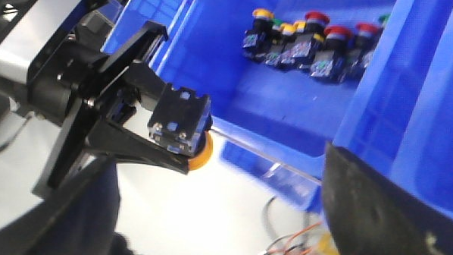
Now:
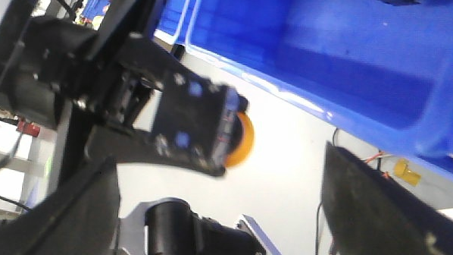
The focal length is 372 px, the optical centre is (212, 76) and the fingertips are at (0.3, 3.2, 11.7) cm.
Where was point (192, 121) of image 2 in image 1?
[181, 115]
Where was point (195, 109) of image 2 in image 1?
[184, 108]
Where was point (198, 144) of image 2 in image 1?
[183, 130]
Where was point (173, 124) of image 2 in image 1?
[167, 117]
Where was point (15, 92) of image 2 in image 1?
[34, 88]
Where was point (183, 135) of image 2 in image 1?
[173, 124]
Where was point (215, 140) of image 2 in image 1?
[194, 131]
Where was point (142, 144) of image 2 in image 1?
[130, 139]
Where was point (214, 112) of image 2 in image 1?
[197, 112]
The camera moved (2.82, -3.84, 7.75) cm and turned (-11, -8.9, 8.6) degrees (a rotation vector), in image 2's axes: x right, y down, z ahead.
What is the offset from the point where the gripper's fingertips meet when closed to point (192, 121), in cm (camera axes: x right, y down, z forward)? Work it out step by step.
In image 1: (181, 115)
Lens distortion: small
Corrected for the turn = (181, 115) rotated by (11, 8.9, -8.6) degrees = (240, 43)
Disparity in y = 43 − 121 = -78 px
Pixels from centre = 43 − 76 = -33 px
Depth = (focal length × move down − pixels from centre × move ahead) ÷ disparity = (372 × (-3.84) − (-33) × 7.75) ÷ (-78) = (-1428.48 − (-255.75)) ÷ (-78) = -1172.73 ÷ (-78) = 15.0 cm
Right of the camera = (x − centre x) × depth ÷ focal length = (192 − 212) × 15.0 ÷ 372 = -0.8 cm
Down from the camera = (y − centre y) × depth ÷ focal length = (121 − 76) × 15.0 ÷ 372 = 1.8 cm
Offset = (right, down, depth) − fingertips = (-0.8, 1.8, 15.0) − (0.3, 3.2, 11.7) = (-1.1, -1.4, 3.3) cm
Between the fingers? no
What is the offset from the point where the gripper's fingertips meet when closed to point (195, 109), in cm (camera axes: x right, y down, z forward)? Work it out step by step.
In image 1: (184, 108)
Lens distortion: small
Corrected for the turn = (184, 108) rotated by (11, 8.9, -8.6) degrees = (242, 36)
Disparity in y = 36 − 109 = -73 px
Pixels from centre = 36 − 76 = -40 px
Depth = (focal length × move down − pixels from centre × move ahead) ÷ disparity = (372 × (-3.84) − (-40) × 7.75) ÷ (-73) = (-1428.48 − (-310)) ÷ (-73) = -1118.48 ÷ (-73) = 15.3 cm
Right of the camera = (x − centre x) × depth ÷ focal length = (195 − 212) × 15.3 ÷ 372 = -0.7 cm
Down from the camera = (y − centre y) × depth ÷ focal length = (109 − 76) × 15.3 ÷ 372 = 1.4 cm
Offset = (right, down, depth) − fingertips = (-0.7, 1.4, 15.3) − (0.3, 3.2, 11.7) = (-1.0, -1.8, 3.6) cm
Between the fingers? no
